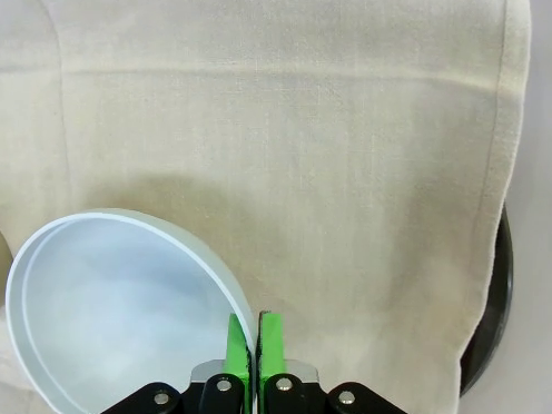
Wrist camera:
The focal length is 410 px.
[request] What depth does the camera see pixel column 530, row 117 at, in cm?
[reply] 14.3 centimeters
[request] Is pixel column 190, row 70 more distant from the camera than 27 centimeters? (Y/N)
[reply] N
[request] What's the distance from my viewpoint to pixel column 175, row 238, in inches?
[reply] 5.4 inches
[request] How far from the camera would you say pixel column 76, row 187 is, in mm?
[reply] 194 millimeters
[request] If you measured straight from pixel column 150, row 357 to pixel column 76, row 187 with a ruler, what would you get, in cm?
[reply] 9.6 centimeters
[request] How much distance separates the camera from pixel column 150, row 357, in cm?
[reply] 17.9 centimeters
